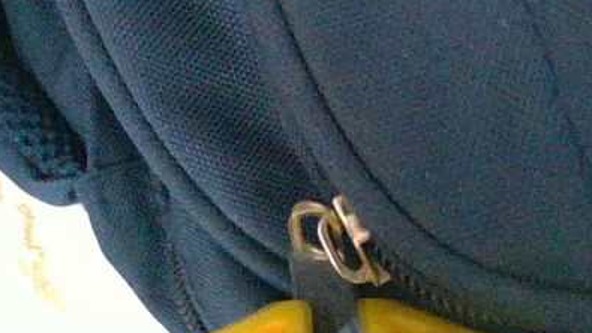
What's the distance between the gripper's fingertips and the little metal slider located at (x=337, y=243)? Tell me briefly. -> The little metal slider located at (x=337, y=243) is 15 millimeters away.
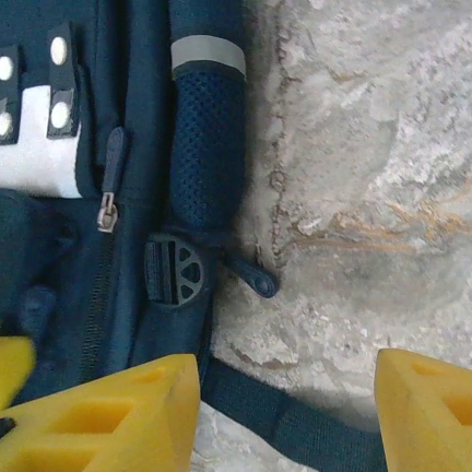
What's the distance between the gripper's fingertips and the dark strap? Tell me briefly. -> The dark strap is 111 millimeters away.
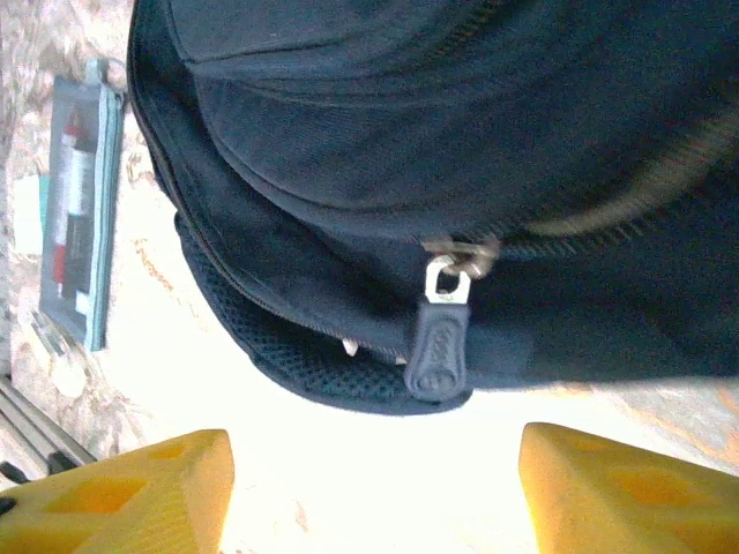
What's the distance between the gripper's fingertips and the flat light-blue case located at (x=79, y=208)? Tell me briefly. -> The flat light-blue case located at (x=79, y=208) is 399 millimeters away.
